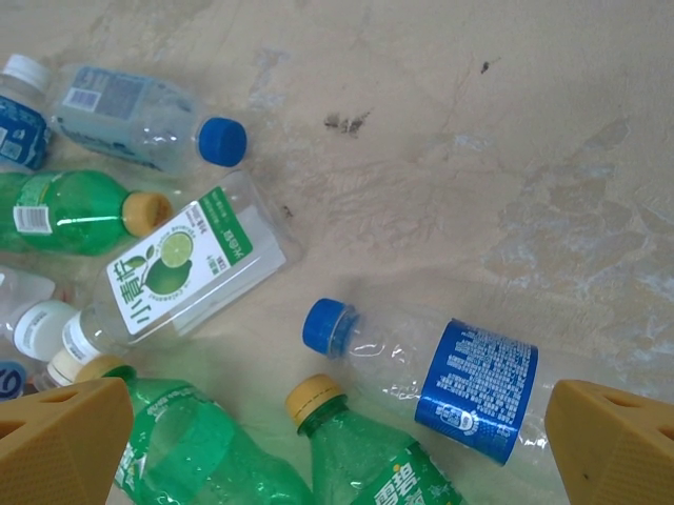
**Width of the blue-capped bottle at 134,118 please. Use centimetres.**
Roughly 6.2 centimetres

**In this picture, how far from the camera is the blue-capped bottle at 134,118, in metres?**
Roughly 0.278 metres

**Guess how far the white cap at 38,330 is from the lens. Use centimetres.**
Roughly 27.1 centimetres

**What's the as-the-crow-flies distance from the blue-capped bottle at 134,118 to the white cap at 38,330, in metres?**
Roughly 0.155 metres

